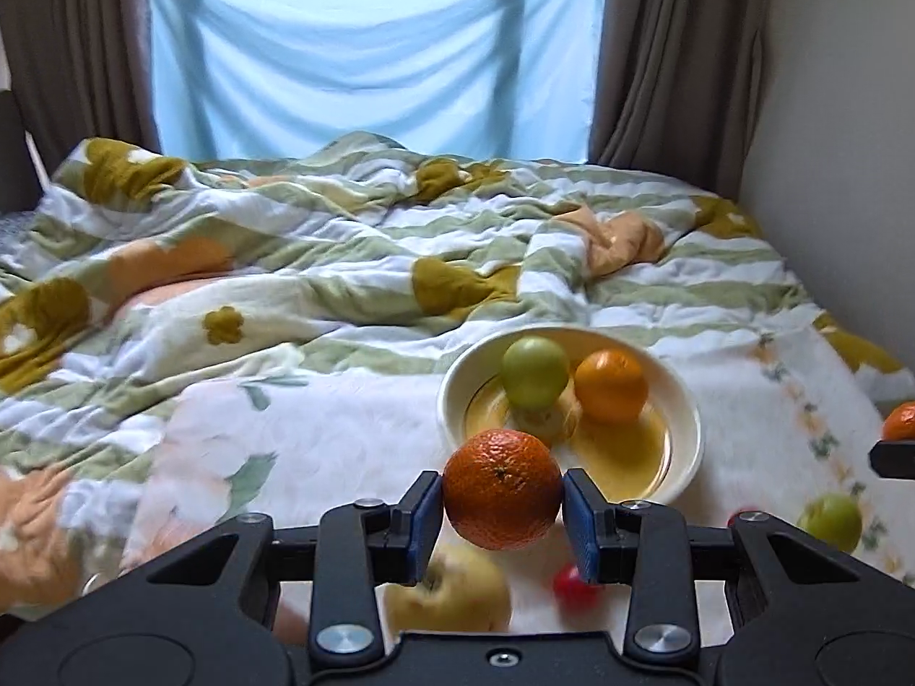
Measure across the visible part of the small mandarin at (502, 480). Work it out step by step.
Physical size ~ 3.3 cm
Opposite edges: (498, 428), (508, 550)
Size in pixels = sqrt((508 - 498)**2 + (550 - 428)**2) = 122 px
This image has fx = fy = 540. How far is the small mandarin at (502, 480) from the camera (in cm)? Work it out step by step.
Distance = focal length * physical size / size in pixels = 540 * 3.3 / 122 = 14.6 cm
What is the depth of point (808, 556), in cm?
8.2
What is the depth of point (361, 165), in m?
1.129
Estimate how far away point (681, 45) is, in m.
1.191
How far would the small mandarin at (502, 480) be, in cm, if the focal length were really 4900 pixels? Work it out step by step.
Distance = focal length * physical size / size in pixels = 4900 * 3.3 / 122 = 132.5 cm
